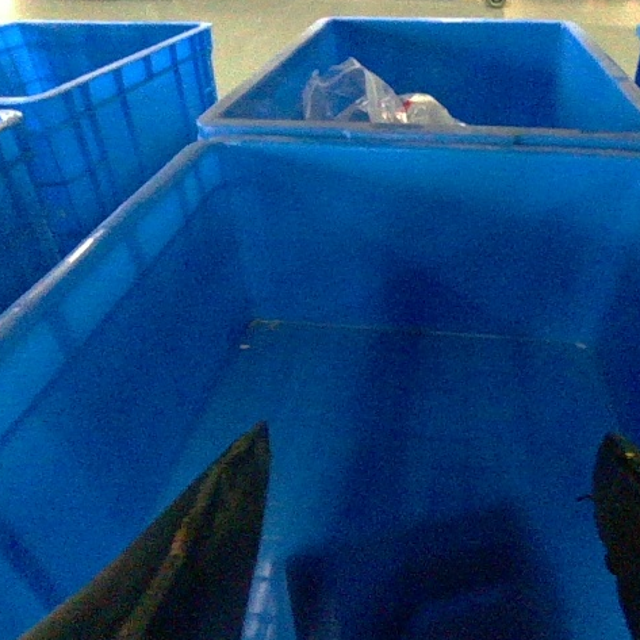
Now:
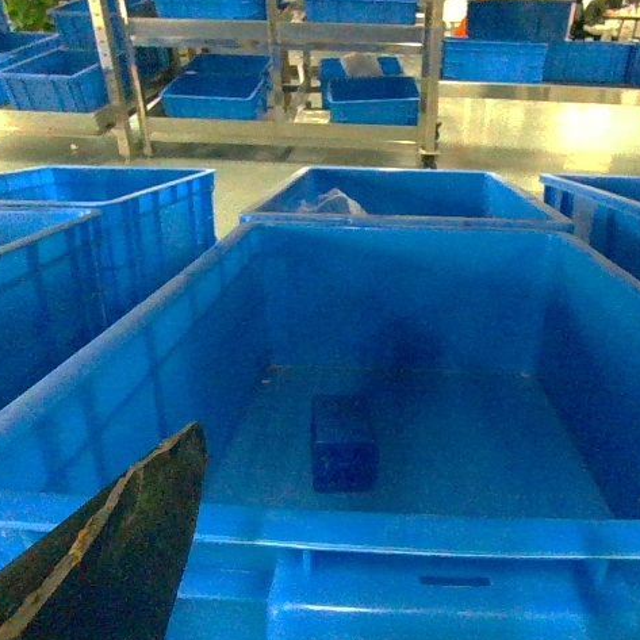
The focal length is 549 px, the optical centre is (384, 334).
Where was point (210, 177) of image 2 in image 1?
[205, 35]
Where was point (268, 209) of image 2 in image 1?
[246, 105]
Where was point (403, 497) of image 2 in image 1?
[394, 556]
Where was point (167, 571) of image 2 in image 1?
on the gripper
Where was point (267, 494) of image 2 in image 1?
hidden
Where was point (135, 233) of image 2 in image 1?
[95, 130]
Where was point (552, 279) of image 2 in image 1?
[637, 230]
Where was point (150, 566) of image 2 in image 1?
on the gripper
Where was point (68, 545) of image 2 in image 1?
on the gripper
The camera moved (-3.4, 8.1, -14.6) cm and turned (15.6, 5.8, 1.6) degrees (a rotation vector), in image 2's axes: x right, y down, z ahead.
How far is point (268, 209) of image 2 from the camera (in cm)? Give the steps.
In image 1: (246, 105)
Lens distortion: small
Corrected for the turn = (246, 105) rotated by (-15.6, -5.8, -1.6) degrees = (193, 266)
Parallax in x = 193 - 268 = -75 px
Pixels from centre = 193 - 384 = -191 px
Depth = (focal length · move right - pixels from centre · move ahead) / parallax = (549 · (-3.4) - (-191) · (-14.6)) / (-75) = (-1866.6 - 2788.6) / (-75) = -4655.2 / (-75) = 62.1 cm
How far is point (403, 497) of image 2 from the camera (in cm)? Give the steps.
In image 1: (394, 556)
Lens distortion: small
Corrected for the turn = (394, 556) rotated by (-15.6, -5.8, -1.6) degrees = (345, 759)
Parallax in y = 759 - 497 = 262 px
Pixels from centre = 759 - 334 = 425 px
Depth = (focal length · move down - pixels from centre · move ahead) / parallax = (549 · 8.1 - 425 · (-14.6)) / 262 = (4446.9 - (-6205)) / 262 = 10651.9 / 262 = 40.7 cm
